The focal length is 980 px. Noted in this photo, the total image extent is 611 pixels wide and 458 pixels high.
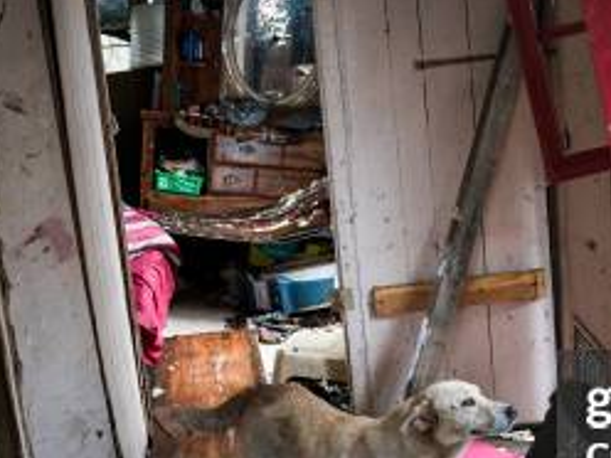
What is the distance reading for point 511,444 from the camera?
3.37 metres

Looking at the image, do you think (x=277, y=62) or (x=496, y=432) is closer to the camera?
(x=496, y=432)

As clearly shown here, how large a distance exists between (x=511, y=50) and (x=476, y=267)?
0.74 meters

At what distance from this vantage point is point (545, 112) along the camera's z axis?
1457 mm

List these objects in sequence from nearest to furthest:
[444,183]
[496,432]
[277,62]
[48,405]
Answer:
[496,432] → [48,405] → [444,183] → [277,62]

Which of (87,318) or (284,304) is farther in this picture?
(284,304)

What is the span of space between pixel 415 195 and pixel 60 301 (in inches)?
47.5

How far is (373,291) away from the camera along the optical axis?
3.39 meters

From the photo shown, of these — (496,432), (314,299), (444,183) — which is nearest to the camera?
(496,432)

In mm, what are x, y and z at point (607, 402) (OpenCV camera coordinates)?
(493, 284, 1557)

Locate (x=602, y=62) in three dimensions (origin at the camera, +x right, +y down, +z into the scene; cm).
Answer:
(31, -17, 100)

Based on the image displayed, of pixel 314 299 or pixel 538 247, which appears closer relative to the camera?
pixel 538 247

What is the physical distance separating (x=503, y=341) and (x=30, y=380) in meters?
1.60

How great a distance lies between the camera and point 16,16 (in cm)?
268

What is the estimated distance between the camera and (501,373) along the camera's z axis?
136 inches

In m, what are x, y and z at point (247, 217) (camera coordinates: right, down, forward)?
(-0.34, -0.06, 6.08)

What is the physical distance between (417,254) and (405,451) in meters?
1.12

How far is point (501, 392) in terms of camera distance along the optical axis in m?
3.46

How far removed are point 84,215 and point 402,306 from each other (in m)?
1.11

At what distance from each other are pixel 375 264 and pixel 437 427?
112cm

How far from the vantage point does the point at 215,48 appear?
6.88m

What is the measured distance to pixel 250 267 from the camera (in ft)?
20.0

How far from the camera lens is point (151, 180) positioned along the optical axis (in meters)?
6.65
